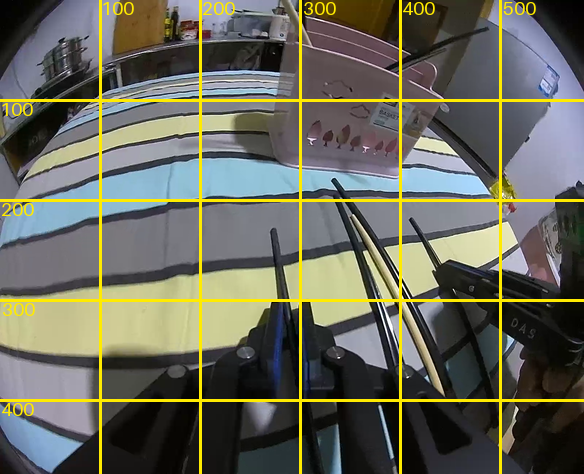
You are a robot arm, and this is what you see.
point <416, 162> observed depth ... 26 cm.
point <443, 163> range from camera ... 28 cm.
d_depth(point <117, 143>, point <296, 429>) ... 8 cm.
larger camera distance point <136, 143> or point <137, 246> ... Point <136, 143>.
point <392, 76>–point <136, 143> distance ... 24 cm.
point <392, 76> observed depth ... 12 cm.
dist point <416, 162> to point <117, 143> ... 37 cm.
